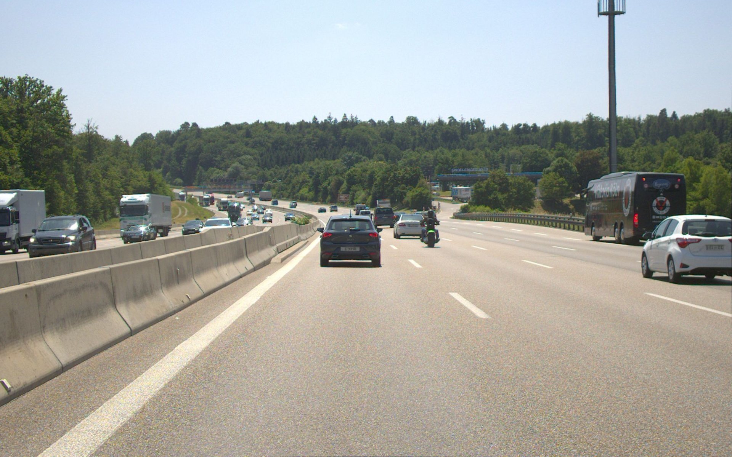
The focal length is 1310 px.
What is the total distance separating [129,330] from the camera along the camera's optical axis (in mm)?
14603

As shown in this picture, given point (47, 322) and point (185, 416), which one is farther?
point (47, 322)

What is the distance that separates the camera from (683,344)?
15.1 meters

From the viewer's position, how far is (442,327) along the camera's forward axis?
1692 cm

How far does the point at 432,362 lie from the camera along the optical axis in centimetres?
1299

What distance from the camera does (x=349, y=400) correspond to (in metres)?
10.4

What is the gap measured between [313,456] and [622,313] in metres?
12.1

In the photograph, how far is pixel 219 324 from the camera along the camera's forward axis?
55.9 ft

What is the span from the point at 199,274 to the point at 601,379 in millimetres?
10736

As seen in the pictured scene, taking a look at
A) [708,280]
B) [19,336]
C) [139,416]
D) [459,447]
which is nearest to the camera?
[459,447]

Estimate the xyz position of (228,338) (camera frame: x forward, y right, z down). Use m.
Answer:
(15.15, -1.56, 1.33)

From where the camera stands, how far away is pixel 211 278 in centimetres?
2273

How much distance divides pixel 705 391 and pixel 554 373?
157 cm

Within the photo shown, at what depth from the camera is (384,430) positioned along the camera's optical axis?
355 inches

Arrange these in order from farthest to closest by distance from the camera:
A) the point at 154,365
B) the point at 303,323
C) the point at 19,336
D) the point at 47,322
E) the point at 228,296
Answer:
the point at 228,296 → the point at 303,323 → the point at 154,365 → the point at 47,322 → the point at 19,336

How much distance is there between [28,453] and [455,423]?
2.99 m

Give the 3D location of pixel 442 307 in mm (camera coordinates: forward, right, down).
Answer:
(20650, 1238, 1315)

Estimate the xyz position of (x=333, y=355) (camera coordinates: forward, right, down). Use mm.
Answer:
(13686, -315, 1367)

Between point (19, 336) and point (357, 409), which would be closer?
point (357, 409)

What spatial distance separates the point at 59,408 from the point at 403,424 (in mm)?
2612

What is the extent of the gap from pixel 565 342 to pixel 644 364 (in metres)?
2.10

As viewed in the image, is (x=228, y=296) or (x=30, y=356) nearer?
(x=30, y=356)

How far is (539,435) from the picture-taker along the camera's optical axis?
350 inches
